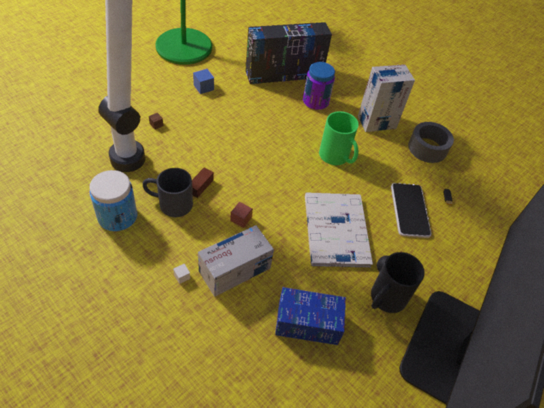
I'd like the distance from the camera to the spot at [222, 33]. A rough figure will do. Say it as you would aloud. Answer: One hundred fifty-nine centimetres
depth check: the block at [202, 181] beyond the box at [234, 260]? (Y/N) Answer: Y
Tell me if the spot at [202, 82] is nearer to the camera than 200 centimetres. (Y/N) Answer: Y
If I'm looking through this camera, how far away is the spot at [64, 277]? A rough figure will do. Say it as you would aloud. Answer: One hundred three centimetres
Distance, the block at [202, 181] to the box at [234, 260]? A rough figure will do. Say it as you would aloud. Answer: Twenty-five centimetres
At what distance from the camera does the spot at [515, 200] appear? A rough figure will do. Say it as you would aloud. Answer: One hundred twenty-seven centimetres
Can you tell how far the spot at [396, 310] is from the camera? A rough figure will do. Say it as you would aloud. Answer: One hundred four centimetres
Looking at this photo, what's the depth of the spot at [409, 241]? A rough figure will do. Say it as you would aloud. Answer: One hundred sixteen centimetres
